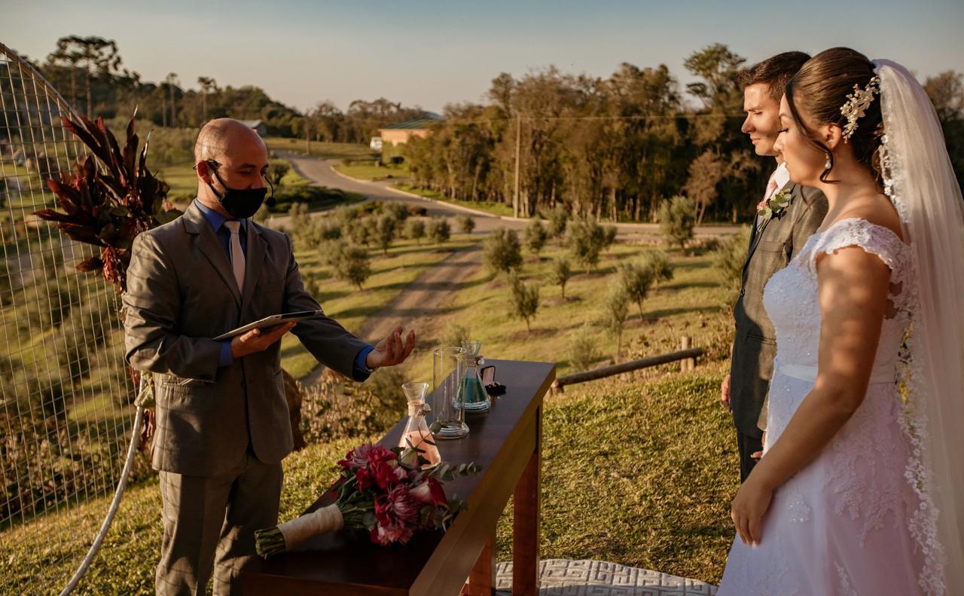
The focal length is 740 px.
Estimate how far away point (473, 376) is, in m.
2.50
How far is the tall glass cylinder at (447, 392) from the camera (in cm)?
225.4
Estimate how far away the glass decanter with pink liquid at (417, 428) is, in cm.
193.5
